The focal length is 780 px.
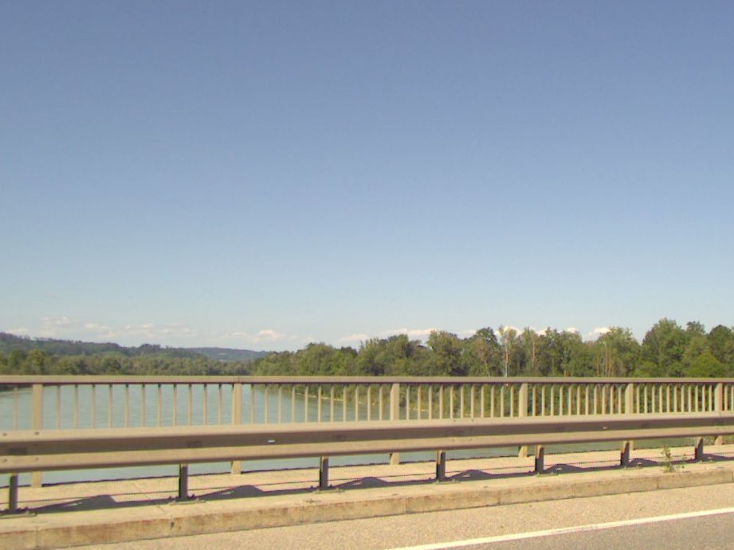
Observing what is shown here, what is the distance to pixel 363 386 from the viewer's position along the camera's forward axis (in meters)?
8.92

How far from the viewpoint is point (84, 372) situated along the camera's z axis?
755 centimetres

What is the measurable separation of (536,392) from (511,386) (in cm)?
40

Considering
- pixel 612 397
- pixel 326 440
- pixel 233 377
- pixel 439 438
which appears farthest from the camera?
pixel 612 397

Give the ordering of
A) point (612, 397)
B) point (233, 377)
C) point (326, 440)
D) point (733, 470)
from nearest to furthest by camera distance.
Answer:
point (326, 440) < point (233, 377) < point (733, 470) < point (612, 397)

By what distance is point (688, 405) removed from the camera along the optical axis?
931 centimetres

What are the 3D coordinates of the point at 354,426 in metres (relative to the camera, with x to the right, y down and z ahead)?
(-0.11, 1.36, 7.24)

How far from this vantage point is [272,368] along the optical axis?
836 cm

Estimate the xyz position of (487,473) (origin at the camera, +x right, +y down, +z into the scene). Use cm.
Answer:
(127, 200, 802)

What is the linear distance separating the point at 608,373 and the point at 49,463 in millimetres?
7397

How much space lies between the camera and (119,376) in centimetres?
770

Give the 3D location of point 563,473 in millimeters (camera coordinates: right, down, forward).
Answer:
(2135, 2065, 8248)

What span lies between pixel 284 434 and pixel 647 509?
3.44 metres

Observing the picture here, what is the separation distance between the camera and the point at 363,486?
23.7 ft

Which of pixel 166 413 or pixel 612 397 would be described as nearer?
pixel 166 413

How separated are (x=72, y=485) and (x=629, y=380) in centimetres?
738

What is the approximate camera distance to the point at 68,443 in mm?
6128

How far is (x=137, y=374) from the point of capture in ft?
25.6

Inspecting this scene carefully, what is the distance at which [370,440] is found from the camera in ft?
23.9

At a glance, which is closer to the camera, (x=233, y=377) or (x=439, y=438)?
(x=439, y=438)

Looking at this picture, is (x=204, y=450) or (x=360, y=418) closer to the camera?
(x=204, y=450)

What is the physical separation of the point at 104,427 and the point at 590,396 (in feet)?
22.3

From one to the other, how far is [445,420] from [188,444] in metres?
2.55
